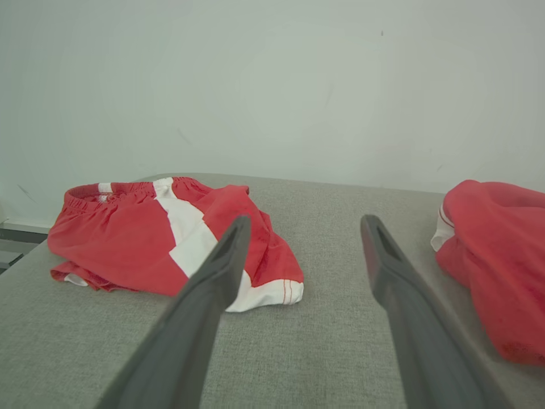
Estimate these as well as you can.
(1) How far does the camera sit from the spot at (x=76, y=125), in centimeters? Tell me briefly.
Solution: The distance from the camera to the spot at (x=76, y=125) is 64.6 cm.
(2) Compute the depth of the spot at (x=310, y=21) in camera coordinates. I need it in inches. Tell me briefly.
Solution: Looking through the camera, the spot at (x=310, y=21) is about 19.0 in away.
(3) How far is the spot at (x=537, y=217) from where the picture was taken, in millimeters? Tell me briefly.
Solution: The camera sees the spot at (x=537, y=217) at a depth of 221 mm.
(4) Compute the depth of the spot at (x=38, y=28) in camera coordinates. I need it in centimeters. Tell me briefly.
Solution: In camera coordinates, the spot at (x=38, y=28) has a depth of 56.3 cm.
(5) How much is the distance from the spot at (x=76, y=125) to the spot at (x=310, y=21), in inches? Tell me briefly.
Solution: The spot at (x=310, y=21) lies at a distance from the spot at (x=76, y=125) of about 21.8 in.
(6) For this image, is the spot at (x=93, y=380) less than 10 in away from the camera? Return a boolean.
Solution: true
